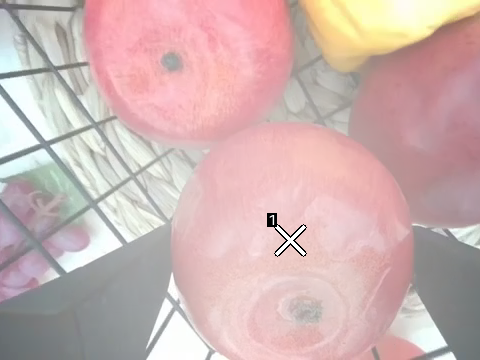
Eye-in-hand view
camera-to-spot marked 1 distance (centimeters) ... 7.7
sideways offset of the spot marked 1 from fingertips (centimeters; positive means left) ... 0.4
